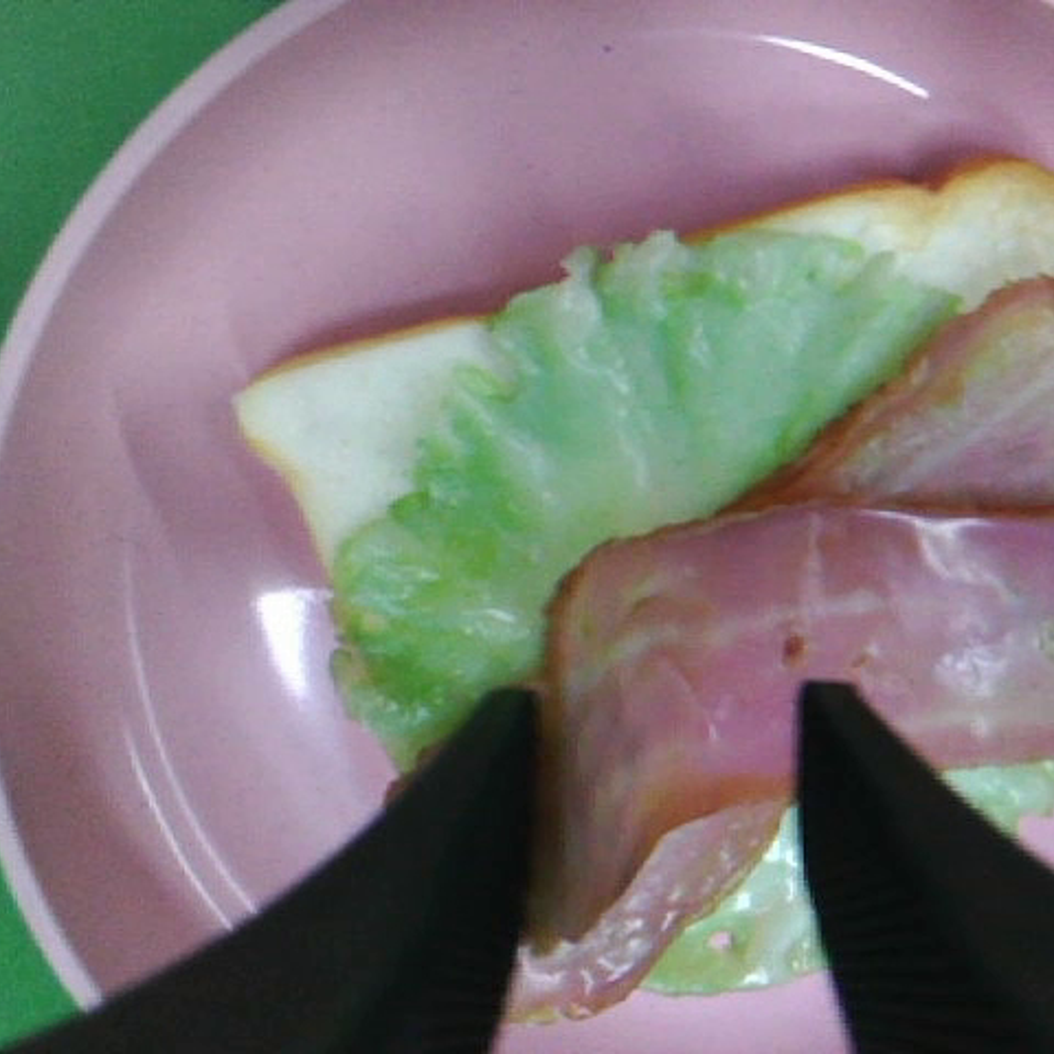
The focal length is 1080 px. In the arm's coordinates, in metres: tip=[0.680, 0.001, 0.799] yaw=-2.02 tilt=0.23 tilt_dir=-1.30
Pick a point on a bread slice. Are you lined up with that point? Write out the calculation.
Bread slice: at (339, 418)
Spot straight below the gripper: (631, 686)
Error right in the picture ≈ -0.038 m
Error up in the picture ≈ 0.032 m
Picture right, in the arm's axes = (cos(yaw), sin(yaw)) = (cos(-2.02), sin(-2.02)) = (-0.434, -0.901)
Picture up, in the arm's axes = (-sin(yaw), cos(yaw)) = (0.901, -0.434)
Move = error right × picture right + error up × picture up = -0.038 × (-0.434, -0.901) + 0.032 × (0.901, -0.434) = (0.045, 0.020) m
New position = tip + move = (0.680, 0.001) + (0.045, 0.020) = (0.725, 0.021) m
Length of the move = √(0.045² + 0.020²) = 0.049 m
Lined up (within 0.02 m)? 0.049 ≥ 0.02, so no
